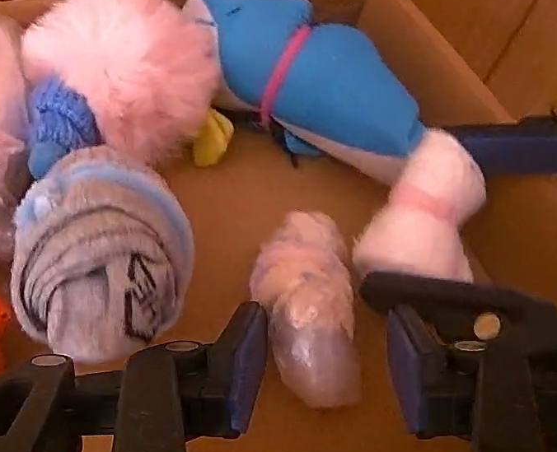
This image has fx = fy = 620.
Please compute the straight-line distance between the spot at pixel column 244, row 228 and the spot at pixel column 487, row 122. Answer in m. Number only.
0.090
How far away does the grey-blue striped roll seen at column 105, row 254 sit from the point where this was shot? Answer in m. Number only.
0.133
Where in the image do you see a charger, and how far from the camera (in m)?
Not in frame
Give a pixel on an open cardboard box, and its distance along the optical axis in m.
column 418, row 32, 0.221 metres
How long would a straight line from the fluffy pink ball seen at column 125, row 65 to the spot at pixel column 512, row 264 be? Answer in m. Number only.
0.144
